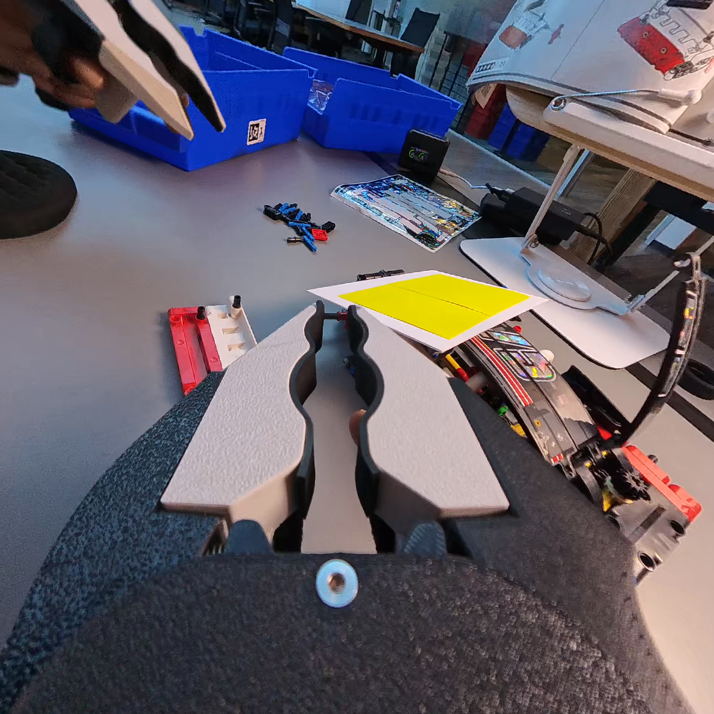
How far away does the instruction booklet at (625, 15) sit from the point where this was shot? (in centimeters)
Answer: 28.1 centimeters.
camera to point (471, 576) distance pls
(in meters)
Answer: 0.053 meters.
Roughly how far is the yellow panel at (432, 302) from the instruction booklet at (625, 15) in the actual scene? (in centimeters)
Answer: 30.2 centimeters.
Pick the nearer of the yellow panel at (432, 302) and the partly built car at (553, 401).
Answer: The partly built car.
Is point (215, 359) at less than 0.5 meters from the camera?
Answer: Yes.
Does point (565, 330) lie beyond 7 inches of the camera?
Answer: Yes.
